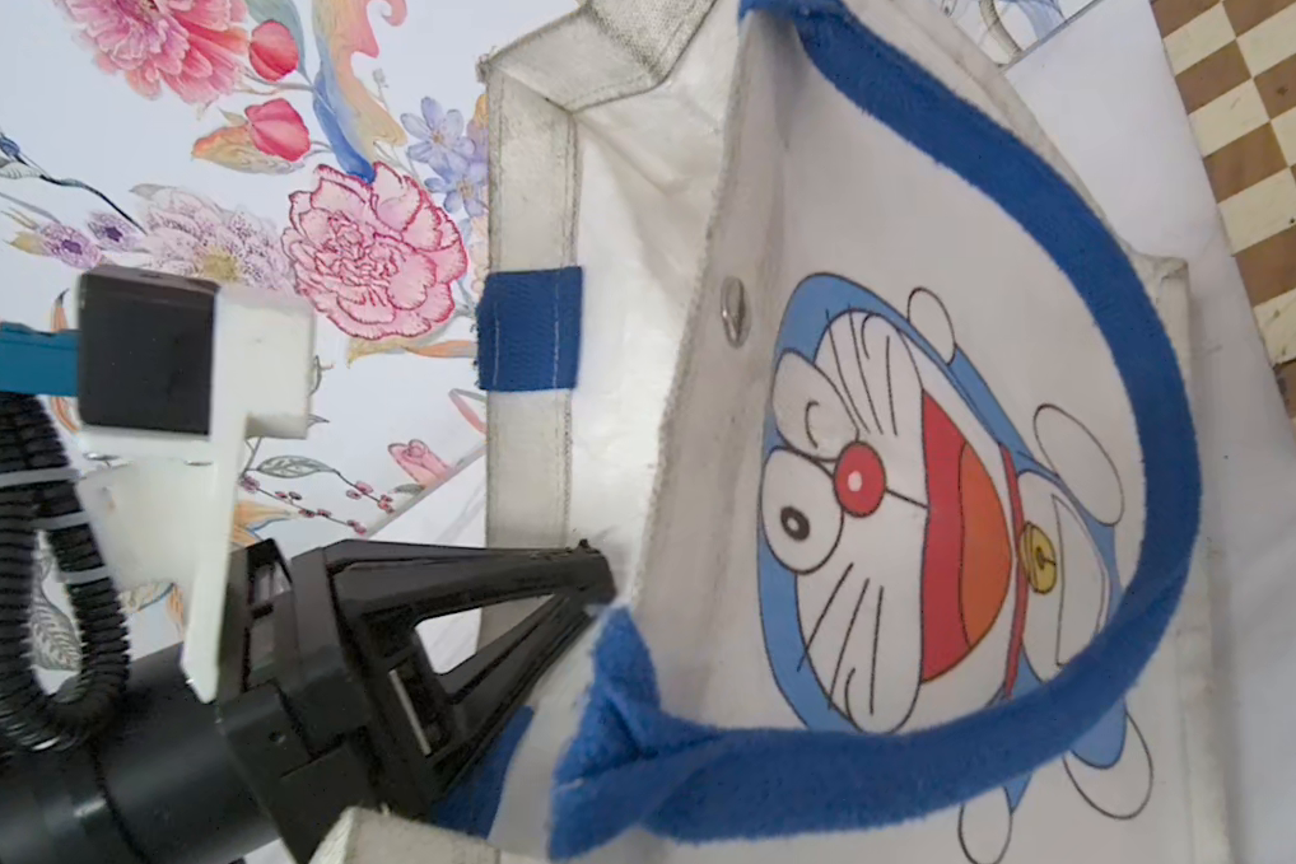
Sweeping a vertical line from the image's left edge toward its right, would it reach the blue strap @ 527,299 before the white canvas pouch @ 926,473?
yes
If the picture were mirrored top-to-bottom, would the blue strap @ 527,299 then sit nearer the bottom edge than the white canvas pouch @ 926,473?
yes
Does dragging the white canvas pouch @ 926,473 leftward take it away from the middle of the image?
no
